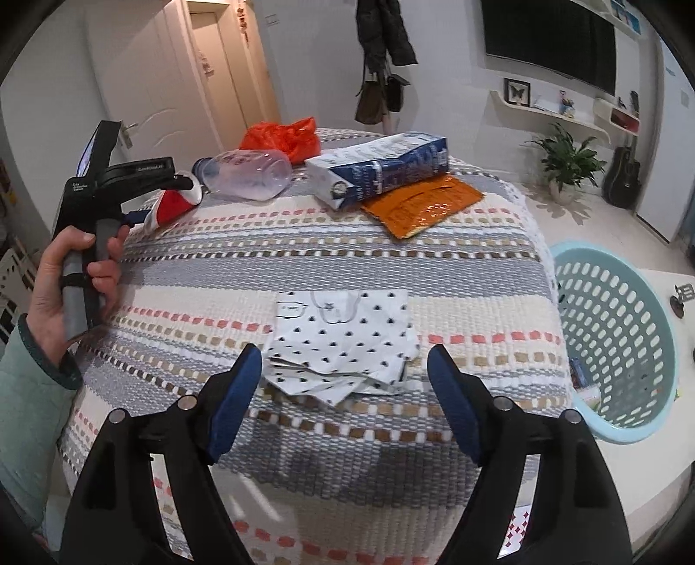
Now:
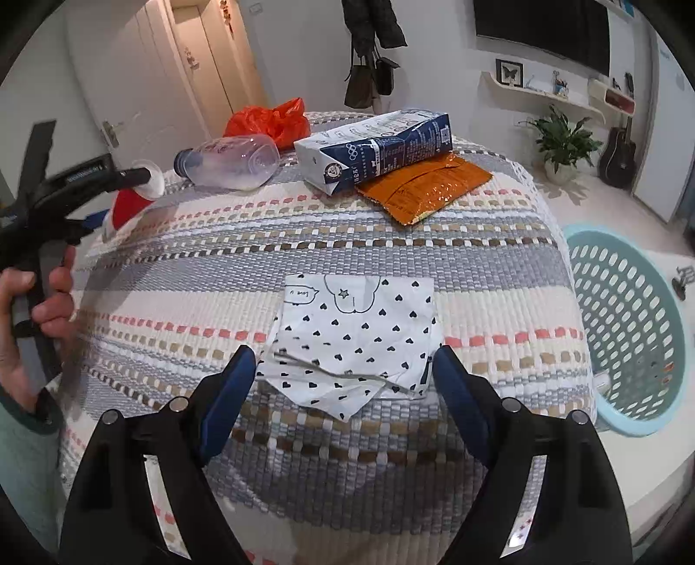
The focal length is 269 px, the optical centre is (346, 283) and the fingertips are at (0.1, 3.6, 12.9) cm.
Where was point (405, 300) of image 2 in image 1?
[383, 309]
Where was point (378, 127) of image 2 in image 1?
[382, 148]
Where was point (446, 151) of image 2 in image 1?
[443, 172]
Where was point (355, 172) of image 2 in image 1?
[359, 190]
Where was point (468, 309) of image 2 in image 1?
[451, 312]
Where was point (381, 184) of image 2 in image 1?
[382, 201]
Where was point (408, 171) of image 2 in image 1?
[407, 190]
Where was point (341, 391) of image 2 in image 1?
[328, 384]
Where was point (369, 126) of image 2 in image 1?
[373, 148]
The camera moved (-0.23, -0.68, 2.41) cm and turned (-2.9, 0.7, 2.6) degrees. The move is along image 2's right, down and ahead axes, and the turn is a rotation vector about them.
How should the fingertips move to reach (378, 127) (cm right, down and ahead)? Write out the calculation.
Same point in image 1: (382, 148)
Lens distortion: too large to triangulate
Estimated depth ≈ 20.3 cm
Right of the camera ≈ 2.8 cm
Down from the camera ≈ -13.5 cm
Offset = (right, down, depth) − fingertips = (2.8, -13.5, 20.3) − (0.1, 3.6, 12.9) = (2.7, -17.1, 7.4) cm
Would the fingertips close on that exact spot? no
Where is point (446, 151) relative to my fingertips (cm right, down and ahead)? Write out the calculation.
Same point in image 1: (443, 172)
Lens distortion: too large to triangulate
Estimated depth ≈ 21.4 cm
Right of the camera ≈ 9.2 cm
Down from the camera ≈ -12.2 cm
Offset = (right, down, depth) − fingertips = (9.2, -12.2, 21.4) − (0.1, 3.6, 12.9) = (9.1, -15.8, 8.5) cm
Would the fingertips close on that exact spot? no
